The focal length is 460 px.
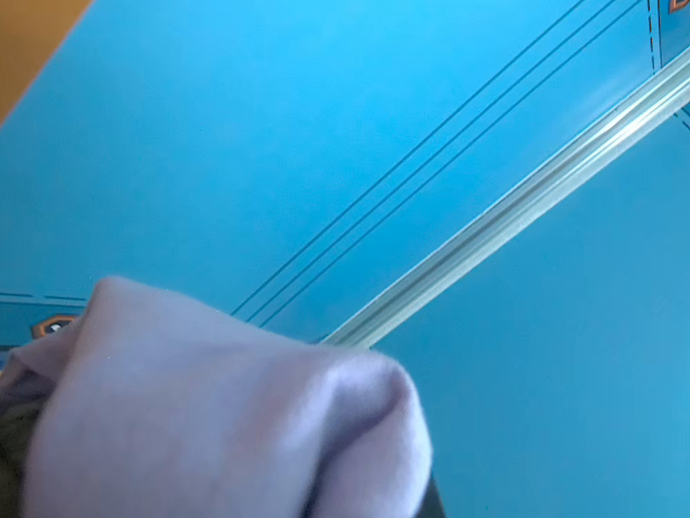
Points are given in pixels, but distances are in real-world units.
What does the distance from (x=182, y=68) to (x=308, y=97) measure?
0.103 meters

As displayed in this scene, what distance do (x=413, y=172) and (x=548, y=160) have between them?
26.7 cm

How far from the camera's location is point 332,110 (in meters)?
0.403

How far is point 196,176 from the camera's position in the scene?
1.334ft

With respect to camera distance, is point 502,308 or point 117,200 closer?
point 117,200

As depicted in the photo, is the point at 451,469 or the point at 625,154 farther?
the point at 451,469

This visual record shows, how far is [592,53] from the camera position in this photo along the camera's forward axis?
487 millimetres

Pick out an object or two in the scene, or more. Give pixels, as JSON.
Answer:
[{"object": "cloth", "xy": [207, 435]}]

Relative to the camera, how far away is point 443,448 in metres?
0.748

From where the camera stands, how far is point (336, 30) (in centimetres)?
33.4

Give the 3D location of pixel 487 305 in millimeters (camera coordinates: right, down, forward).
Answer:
(232, 68, 738)

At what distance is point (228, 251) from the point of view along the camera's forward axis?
517mm

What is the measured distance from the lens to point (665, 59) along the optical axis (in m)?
0.564

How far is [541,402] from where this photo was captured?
2.201 ft

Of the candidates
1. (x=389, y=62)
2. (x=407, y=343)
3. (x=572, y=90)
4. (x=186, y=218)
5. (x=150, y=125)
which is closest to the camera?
(x=150, y=125)

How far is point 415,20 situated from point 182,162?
219mm

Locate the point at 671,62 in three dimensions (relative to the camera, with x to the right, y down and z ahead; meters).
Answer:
(0.454, -0.254, 0.568)

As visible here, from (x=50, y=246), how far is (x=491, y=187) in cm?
53.3
